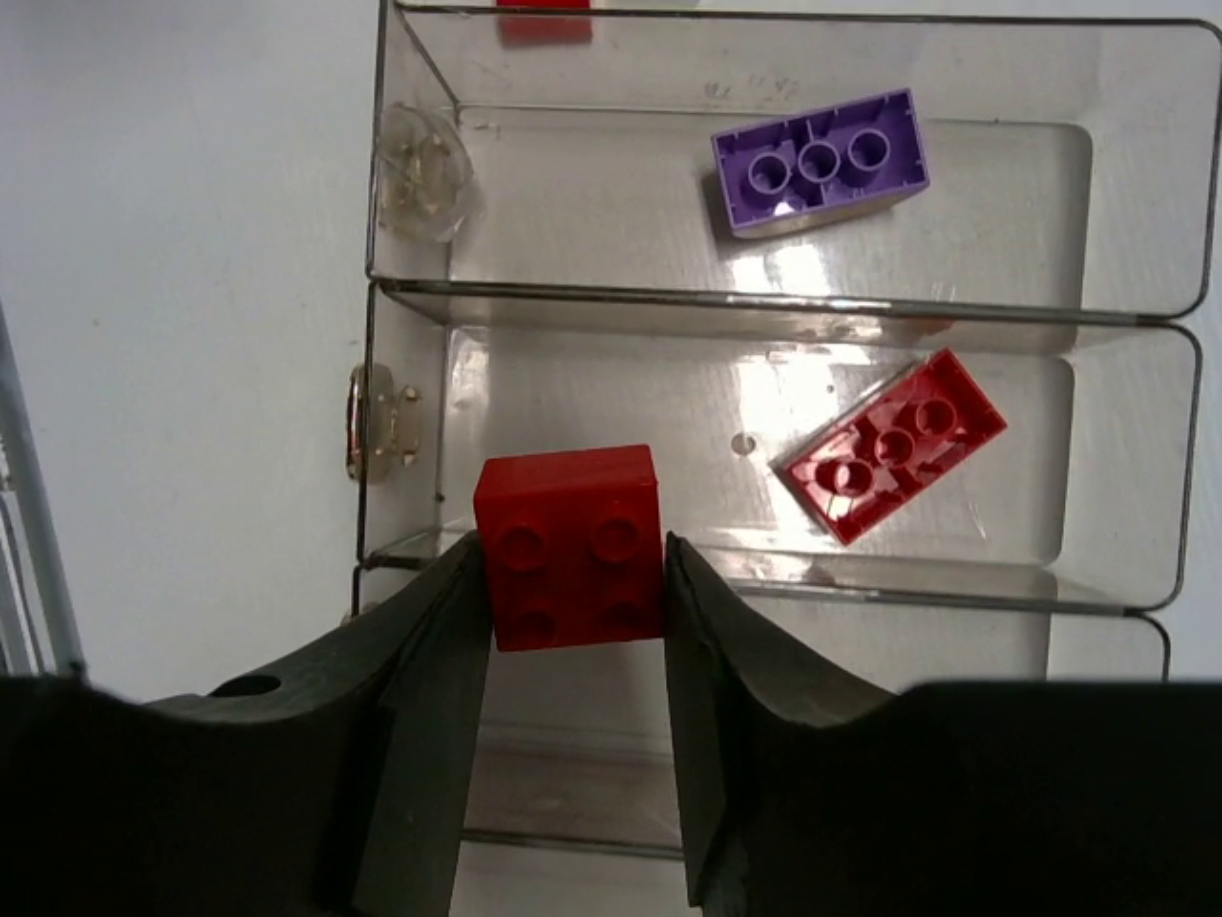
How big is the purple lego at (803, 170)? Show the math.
Real size ≈ 6.3 cm
Opposite edges: (723, 189), (920, 143)
Size in the image = √((920 − 723)² + (189 − 143)²) = 202 px
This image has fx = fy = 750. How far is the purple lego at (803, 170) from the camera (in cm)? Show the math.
Depth = focal length × real size / size in the image = 750 × 6.3 / 202 = 23.4 cm
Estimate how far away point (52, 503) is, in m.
0.29
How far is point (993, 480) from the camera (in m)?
0.26
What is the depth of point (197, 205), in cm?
27.9
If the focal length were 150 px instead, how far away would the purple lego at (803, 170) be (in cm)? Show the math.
Depth = focal length × real size / size in the image = 150 × 6.3 / 202 = 4.7 cm
